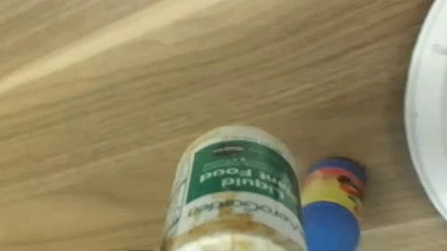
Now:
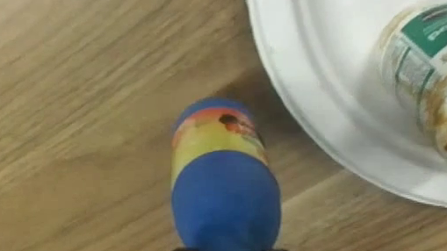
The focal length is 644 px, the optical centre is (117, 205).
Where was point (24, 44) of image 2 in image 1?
[221, 53]
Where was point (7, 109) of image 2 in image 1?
[191, 96]
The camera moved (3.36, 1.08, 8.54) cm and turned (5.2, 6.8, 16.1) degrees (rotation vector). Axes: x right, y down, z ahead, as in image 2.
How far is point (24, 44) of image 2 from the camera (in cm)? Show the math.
In image 1: (221, 53)
Lens distortion: small
With the camera's turn undone = (221, 53) rotated by (-5.2, -6.8, -16.1) degrees = (107, 102)
Parallax in x = 107 − 24 = 83 px
Pixels from centre = 107 − 117 = -10 px
Depth = (focal length × move right − pixels from centre × move ahead) ÷ parallax = (644 × 3.36 − (-10) × 8.54) ÷ 83 = (2163.84 − (-85.4)) ÷ 83 = 2249.24 ÷ 83 = 27.1 cm
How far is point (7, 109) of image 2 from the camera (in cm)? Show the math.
In image 1: (191, 96)
Lens distortion: small
With the camera's turn undone = (191, 96) rotated by (-5.2, -6.8, -16.1) degrees = (90, 150)
Parallax in x = 90 − 7 = 83 px
Pixels from centre = 90 − 117 = -27 px
Depth = (focal length × move right − pixels from centre × move ahead) ÷ parallax = (644 × 3.36 − (-27) × 8.54) ÷ 83 = (2163.84 − (-230.58)) ÷ 83 = 2394.42 ÷ 83 = 28.8 cm
